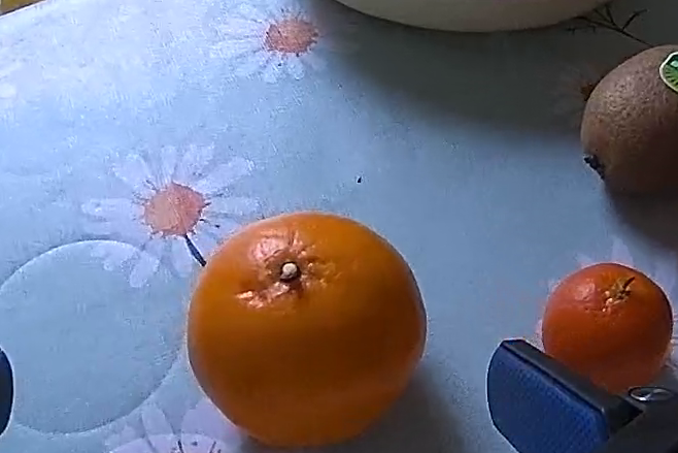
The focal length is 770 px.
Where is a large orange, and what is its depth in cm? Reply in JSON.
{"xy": [306, 326], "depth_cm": 17.4}
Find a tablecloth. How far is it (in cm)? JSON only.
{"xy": [77, 123], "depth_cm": 30.1}
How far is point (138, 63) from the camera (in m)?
0.320
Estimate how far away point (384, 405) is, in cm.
18.4
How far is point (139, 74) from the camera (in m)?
0.316
